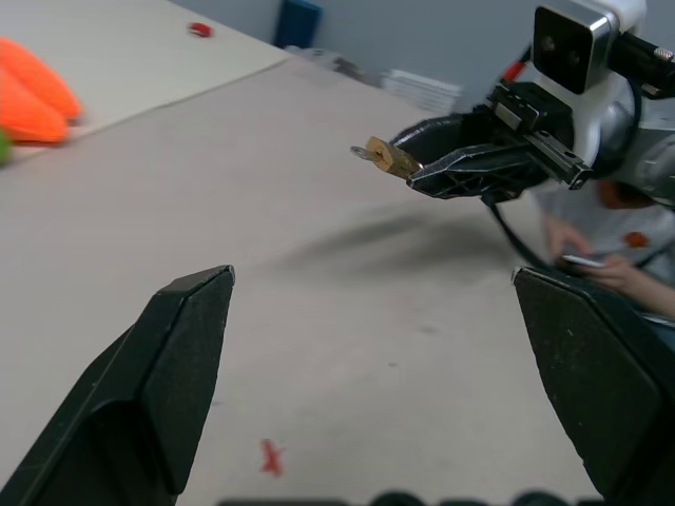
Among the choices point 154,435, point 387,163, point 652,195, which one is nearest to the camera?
point 154,435

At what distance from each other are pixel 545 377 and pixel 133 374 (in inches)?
3.11

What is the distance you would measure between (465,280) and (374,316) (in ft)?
0.34

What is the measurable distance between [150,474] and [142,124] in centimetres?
34.5

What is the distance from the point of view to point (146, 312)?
0.231 feet

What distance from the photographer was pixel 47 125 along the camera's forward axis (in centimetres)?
27.5

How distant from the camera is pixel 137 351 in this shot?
6.3cm

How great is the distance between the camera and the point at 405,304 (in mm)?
278

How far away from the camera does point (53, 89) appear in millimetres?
292

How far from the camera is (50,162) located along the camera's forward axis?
26.8 centimetres

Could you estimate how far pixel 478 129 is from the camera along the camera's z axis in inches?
9.60

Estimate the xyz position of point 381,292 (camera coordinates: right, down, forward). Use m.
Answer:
(0.027, 0.025, 0.278)

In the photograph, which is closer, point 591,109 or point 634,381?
point 634,381

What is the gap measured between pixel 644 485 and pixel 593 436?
10 millimetres

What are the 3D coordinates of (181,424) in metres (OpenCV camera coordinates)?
(-0.027, 0.029, 0.069)

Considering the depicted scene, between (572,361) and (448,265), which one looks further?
(448,265)

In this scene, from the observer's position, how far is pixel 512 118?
22.6 cm

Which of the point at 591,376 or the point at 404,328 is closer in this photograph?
the point at 591,376

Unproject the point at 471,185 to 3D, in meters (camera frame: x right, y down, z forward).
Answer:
(0.070, -0.037, 0.220)

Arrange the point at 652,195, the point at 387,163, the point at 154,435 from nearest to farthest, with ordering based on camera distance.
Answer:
the point at 154,435
the point at 387,163
the point at 652,195

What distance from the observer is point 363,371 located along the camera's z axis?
0.22 metres

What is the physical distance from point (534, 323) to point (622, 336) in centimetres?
2.5

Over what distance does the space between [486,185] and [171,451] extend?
203 millimetres
